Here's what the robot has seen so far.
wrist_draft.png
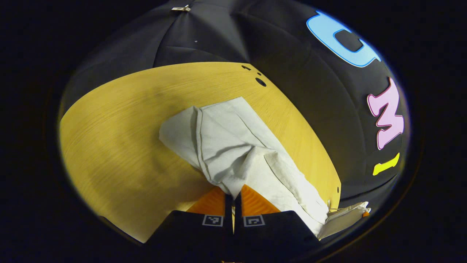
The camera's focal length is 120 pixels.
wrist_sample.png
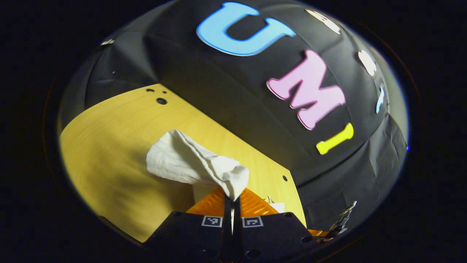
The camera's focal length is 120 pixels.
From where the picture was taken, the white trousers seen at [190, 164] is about 128 millimeters away.
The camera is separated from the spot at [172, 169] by 119 millimeters.
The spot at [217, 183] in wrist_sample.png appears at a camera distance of 116 millimeters.
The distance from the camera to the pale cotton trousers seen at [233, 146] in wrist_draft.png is 162 millimeters.
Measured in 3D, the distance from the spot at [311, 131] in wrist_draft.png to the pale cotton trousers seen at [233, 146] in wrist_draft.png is 520 millimeters.
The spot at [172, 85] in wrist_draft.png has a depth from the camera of 170 millimeters.
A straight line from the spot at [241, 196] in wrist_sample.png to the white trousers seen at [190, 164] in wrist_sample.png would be 72 millimeters long.
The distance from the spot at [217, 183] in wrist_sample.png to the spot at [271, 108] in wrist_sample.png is 449 millimeters.
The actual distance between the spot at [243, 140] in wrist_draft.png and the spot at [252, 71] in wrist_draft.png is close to 418 millimeters.
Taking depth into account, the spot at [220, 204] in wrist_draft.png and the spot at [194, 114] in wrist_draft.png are 124 millimeters apart.
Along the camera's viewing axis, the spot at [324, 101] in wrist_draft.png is 390 millimeters out.
